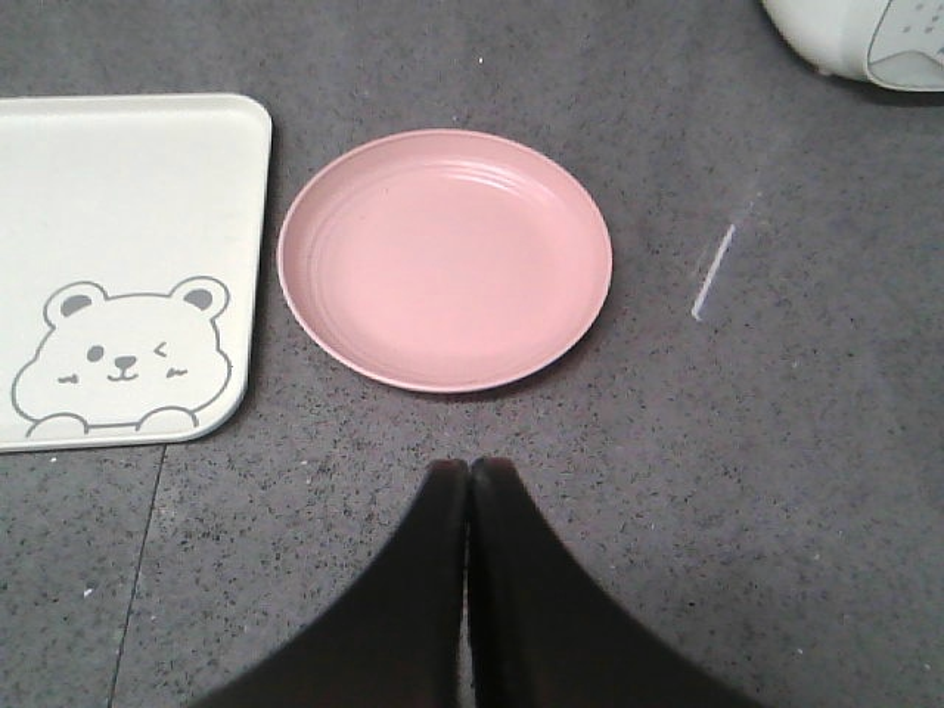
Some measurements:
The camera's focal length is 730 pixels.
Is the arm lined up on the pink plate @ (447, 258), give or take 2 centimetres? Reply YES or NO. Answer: NO
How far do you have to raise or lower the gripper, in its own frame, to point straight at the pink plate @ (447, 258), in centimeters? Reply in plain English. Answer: You'd move 5 centimetres down.
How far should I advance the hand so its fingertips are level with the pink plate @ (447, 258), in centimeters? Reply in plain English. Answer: The pink plate @ (447, 258) is 34 centimetres ahead.
